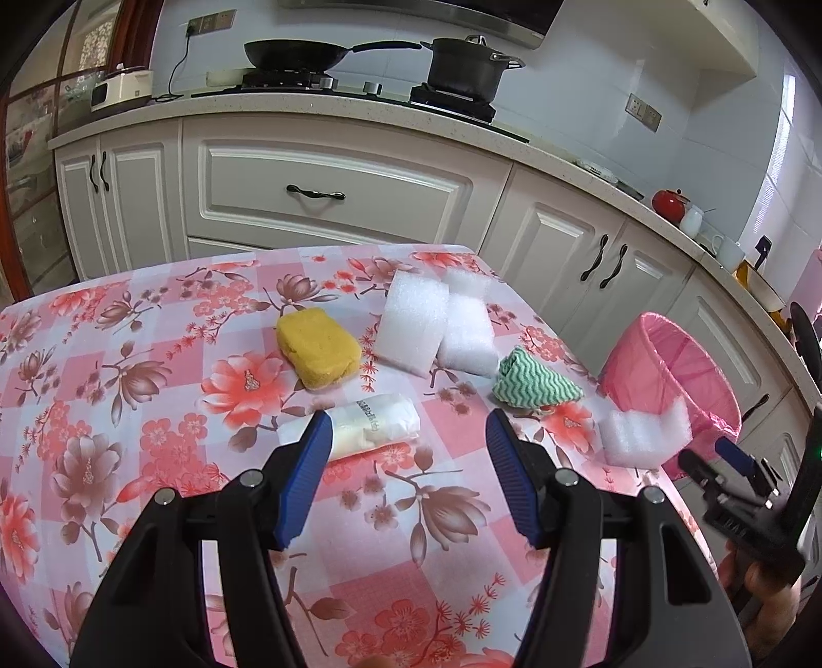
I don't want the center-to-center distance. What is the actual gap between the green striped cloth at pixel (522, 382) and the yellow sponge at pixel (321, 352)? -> roughly 4in
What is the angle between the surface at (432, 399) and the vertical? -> roughly 90 degrees
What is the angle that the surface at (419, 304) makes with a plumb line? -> roughly 81 degrees
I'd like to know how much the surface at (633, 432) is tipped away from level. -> roughly 15 degrees
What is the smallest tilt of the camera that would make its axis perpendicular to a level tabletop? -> roughly 50 degrees
